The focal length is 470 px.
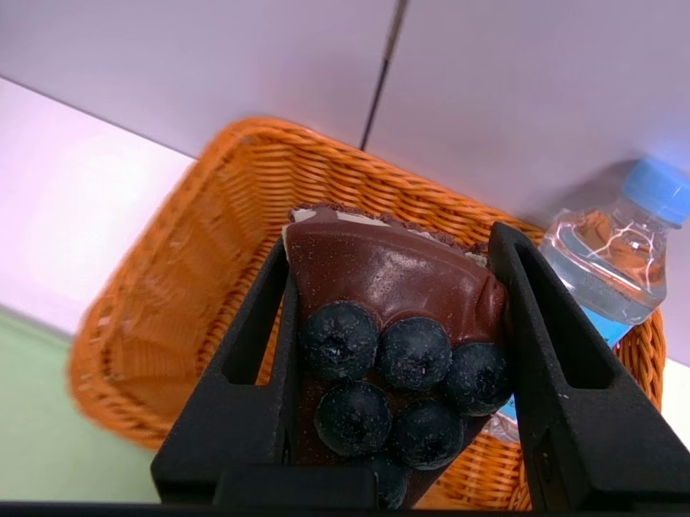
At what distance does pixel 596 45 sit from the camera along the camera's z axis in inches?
7.09

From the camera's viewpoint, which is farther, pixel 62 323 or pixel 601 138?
pixel 62 323

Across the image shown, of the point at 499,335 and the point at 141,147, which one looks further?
the point at 141,147

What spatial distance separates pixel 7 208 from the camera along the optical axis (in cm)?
32.7

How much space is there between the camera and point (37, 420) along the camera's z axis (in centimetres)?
26.7

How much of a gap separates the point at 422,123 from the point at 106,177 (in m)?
0.24

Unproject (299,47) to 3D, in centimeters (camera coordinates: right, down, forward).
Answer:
(-2.3, -10.7, 23.9)

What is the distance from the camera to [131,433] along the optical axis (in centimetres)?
19.8

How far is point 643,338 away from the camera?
263 mm

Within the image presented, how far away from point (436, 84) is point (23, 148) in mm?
308

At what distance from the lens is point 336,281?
114 millimetres

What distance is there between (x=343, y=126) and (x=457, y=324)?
7.43 inches

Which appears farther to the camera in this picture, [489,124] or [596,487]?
[489,124]

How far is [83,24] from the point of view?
292 millimetres

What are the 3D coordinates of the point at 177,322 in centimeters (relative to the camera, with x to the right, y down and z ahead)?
(-9.5, 3.6, 26.8)

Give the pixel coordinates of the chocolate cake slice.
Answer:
[390, 324]

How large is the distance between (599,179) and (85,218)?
12.87 inches

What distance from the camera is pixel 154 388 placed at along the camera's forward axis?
9.34 inches
